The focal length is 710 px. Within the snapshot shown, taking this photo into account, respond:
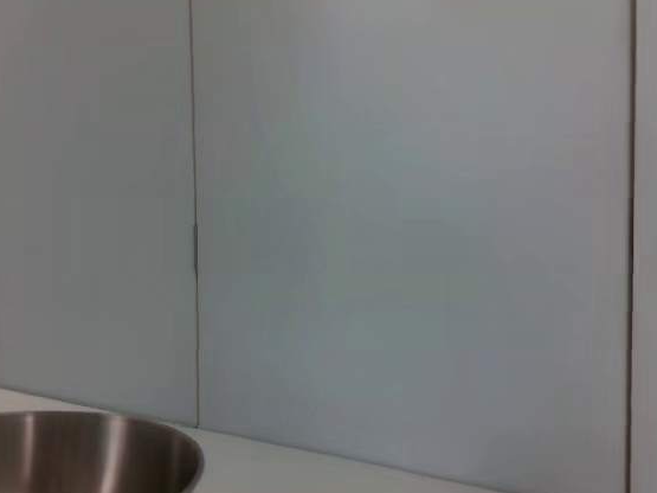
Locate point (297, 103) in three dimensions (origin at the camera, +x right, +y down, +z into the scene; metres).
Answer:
(-0.026, -0.122, 0.615)

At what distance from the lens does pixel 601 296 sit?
490 mm

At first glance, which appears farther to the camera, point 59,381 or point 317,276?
point 59,381

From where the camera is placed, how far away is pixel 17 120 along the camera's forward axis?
82.1 cm

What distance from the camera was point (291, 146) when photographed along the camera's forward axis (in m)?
0.621

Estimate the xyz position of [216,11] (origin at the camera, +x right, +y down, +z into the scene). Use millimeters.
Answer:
(-102, -213, 656)

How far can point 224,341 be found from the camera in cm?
67.5

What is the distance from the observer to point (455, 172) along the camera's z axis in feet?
1.777

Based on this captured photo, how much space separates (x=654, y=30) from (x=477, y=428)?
0.303 metres

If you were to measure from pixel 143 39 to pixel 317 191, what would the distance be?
0.817ft

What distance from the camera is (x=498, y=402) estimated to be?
0.533 meters

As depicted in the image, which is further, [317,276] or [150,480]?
[317,276]

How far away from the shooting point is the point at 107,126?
74.1cm

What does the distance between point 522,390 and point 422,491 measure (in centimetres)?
10.8

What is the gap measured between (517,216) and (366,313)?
0.490ft

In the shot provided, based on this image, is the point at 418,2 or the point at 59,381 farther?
the point at 59,381

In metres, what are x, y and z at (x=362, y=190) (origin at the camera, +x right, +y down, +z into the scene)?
(0.028, -0.046, 0.586)

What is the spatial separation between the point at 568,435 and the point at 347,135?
0.935 ft

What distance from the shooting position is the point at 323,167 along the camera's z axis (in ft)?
1.985

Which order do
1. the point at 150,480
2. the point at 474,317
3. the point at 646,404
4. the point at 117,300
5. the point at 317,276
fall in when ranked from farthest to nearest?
the point at 117,300
the point at 317,276
the point at 474,317
the point at 646,404
the point at 150,480

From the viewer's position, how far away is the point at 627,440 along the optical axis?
0.485 meters

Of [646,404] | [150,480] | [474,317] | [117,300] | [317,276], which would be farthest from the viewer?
[117,300]

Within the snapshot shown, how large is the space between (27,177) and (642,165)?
25.34 inches
